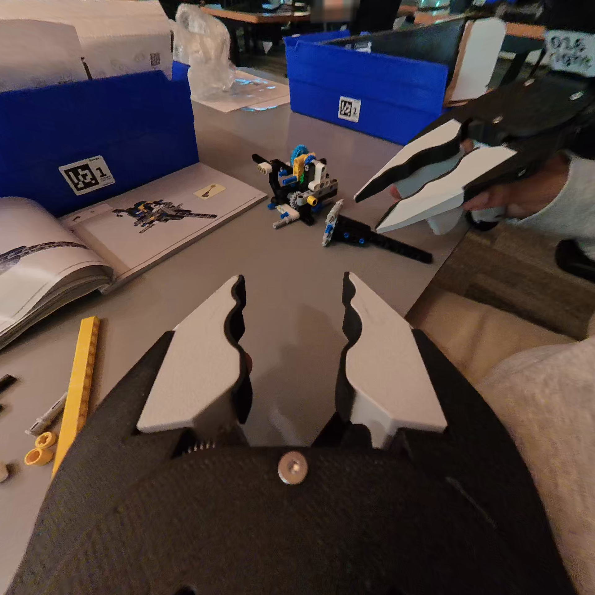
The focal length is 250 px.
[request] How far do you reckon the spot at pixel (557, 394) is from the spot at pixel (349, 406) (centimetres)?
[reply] Around 14.3 cm.
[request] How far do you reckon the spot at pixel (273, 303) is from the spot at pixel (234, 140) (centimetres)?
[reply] Around 33.8 cm.
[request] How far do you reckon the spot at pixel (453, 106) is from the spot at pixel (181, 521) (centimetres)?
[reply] Around 54.4 cm.
